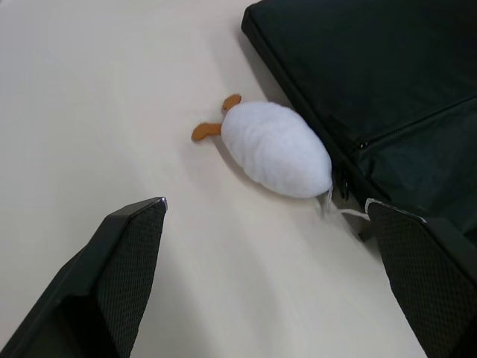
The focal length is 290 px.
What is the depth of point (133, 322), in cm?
7.2
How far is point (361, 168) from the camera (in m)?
0.202
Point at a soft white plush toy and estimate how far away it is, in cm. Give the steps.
Location: (267, 137)
Endpoints: (225, 113), (331, 184)
Apparent span = √((331 − 225)² + (184 − 113)²) = 128 px
True span ≈ 9.6 cm
Distance from the camera = focal length × true span / apparent span = 290 × 9.6 / 128 = 21.8 cm
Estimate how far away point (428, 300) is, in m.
0.069
